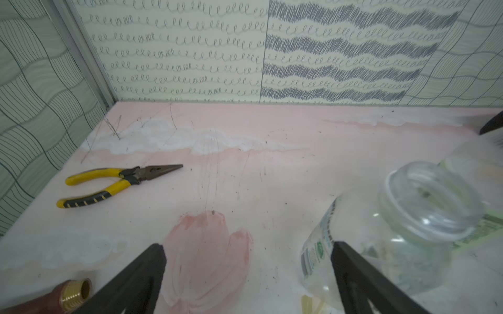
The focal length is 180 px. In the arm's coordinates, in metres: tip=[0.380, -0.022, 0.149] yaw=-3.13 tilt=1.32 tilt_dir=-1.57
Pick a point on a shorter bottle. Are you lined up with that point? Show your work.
Shorter bottle: pixel (400, 220)
Going straight down, the gripper lands at: (246, 306)
Error right in the picture ≈ 0.083 m
Error up in the picture ≈ 0.011 m
Picture right, in the arm's axes = (cos(yaw), sin(yaw)) = (cos(-3.13), sin(-3.13)) = (-1.000, -0.012)
Picture up, in the arm's axes = (-sin(yaw), cos(yaw)) = (0.012, -1.000)
Move = error right · picture right + error up · picture up = 0.083 · (-1.000, -0.012) + 0.011 · (0.012, -1.000) = (-0.083, -0.012) m
New position = tip + move = (0.380, -0.022) + (-0.083, -0.012) = (0.297, -0.034) m
Length of the move = √((-0.083)² + (-0.012)²) = 0.084 m
Lined up (within 0.02 m)? 0.084 ≥ 0.02, so no
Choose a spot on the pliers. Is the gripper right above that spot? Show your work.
Pliers: pixel (135, 174)
Going straight down, the gripper lands at: (246, 306)
Error right in the picture ≈ -0.172 m
Error up in the picture ≈ 0.146 m
Picture right, in the arm's axes = (cos(yaw), sin(yaw)) = (cos(-3.13), sin(-3.13)) = (-1.000, -0.012)
Picture up, in the arm's axes = (-sin(yaw), cos(yaw)) = (0.012, -1.000)
Move = error right · picture right + error up · picture up = -0.172 · (-1.000, -0.012) + 0.146 · (0.012, -1.000) = (0.174, -0.144) m
New position = tip + move = (0.380, -0.022) + (0.174, -0.144) = (0.554, -0.166) m
Length of the move = √(0.174² + (-0.144)²) = 0.226 m
Lined up (within 0.02 m)? 0.226 ≥ 0.02, so no
